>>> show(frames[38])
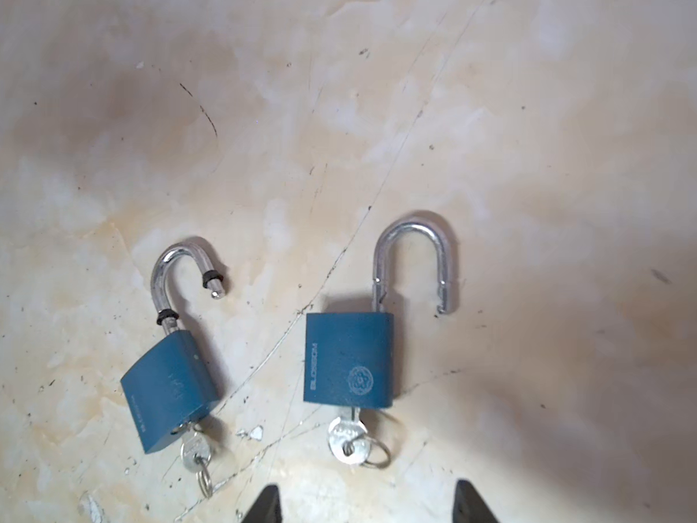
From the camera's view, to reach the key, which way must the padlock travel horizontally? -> left
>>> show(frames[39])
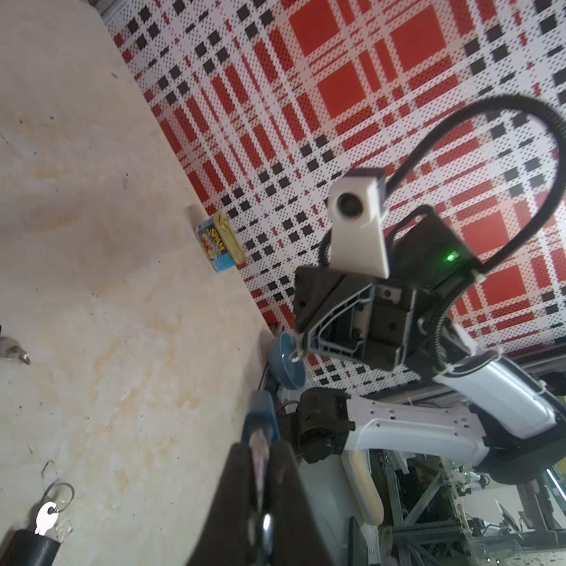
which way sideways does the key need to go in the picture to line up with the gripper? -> right
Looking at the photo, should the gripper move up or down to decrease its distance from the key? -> down
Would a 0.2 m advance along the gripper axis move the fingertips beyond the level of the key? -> yes
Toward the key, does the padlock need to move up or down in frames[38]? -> down
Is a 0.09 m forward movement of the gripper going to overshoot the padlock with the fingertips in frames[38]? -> yes
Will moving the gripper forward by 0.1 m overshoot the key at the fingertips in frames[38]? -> yes
